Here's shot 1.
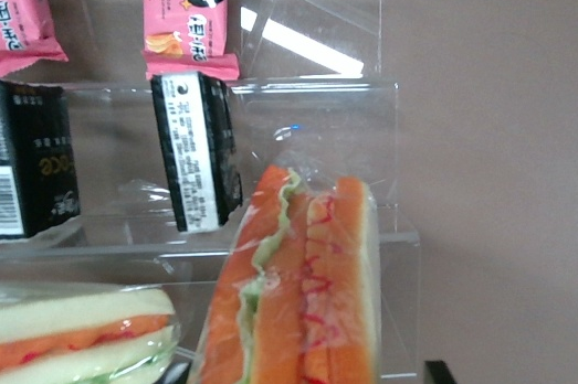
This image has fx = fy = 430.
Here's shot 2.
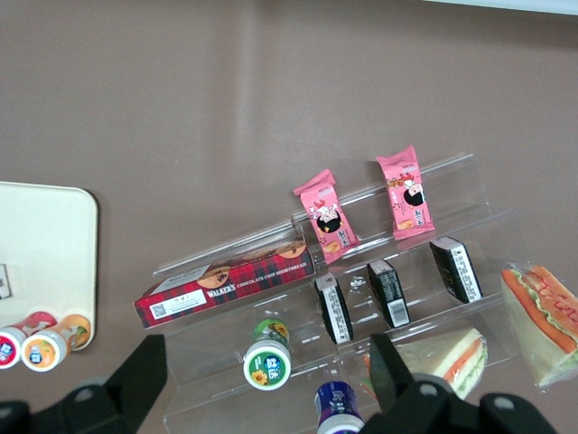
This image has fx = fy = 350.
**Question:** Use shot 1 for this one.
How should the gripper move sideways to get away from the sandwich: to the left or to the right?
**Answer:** right

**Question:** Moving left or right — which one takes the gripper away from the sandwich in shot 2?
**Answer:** left

